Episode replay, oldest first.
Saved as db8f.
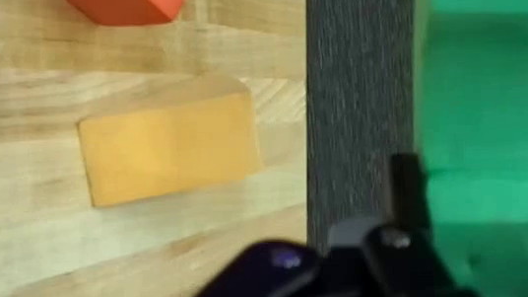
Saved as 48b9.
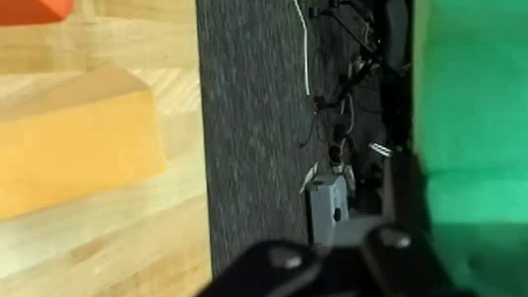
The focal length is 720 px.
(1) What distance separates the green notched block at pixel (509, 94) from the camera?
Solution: 14.6 centimetres
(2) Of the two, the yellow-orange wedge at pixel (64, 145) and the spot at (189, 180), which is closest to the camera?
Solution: The yellow-orange wedge at pixel (64, 145)
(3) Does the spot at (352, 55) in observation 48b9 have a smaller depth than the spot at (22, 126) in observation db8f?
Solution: No
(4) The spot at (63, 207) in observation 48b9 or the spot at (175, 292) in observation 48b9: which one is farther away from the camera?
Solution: The spot at (175, 292) in observation 48b9
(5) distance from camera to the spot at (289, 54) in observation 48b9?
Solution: 358.4 centimetres
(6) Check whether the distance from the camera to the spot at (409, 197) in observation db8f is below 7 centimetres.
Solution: No
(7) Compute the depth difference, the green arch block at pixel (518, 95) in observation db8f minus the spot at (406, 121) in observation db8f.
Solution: -332.6 centimetres
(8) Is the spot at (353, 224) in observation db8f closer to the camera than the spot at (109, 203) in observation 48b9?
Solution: Yes
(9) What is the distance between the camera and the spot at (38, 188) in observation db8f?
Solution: 28.3 centimetres
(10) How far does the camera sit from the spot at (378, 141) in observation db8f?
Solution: 318.0 centimetres
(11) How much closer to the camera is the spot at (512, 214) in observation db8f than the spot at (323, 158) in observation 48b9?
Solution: 395.9 centimetres
